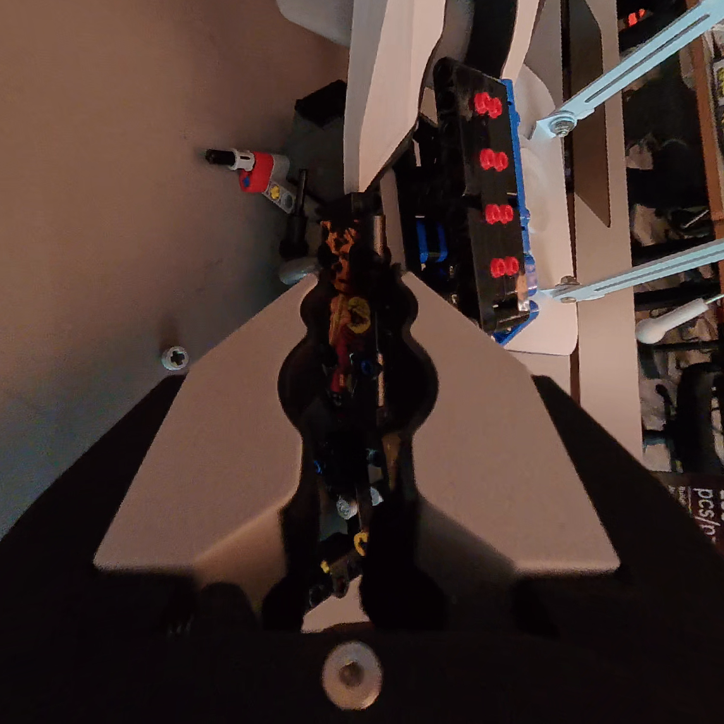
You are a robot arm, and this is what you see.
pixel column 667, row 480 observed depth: 0.237 meters
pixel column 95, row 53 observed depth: 0.151 meters
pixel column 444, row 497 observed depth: 0.073 meters
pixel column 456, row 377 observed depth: 0.094 meters
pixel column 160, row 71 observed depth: 0.167 meters
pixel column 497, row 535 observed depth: 0.069 meters
